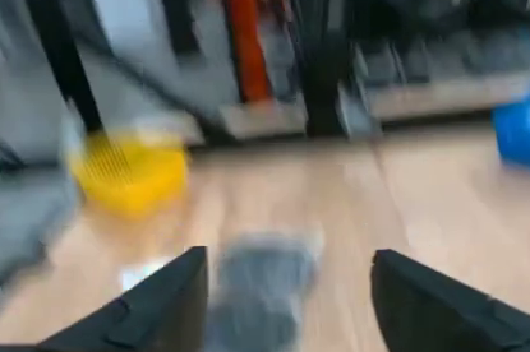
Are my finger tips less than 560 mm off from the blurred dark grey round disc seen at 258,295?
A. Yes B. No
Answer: A
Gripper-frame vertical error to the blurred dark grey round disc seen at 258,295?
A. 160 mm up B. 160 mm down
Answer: B
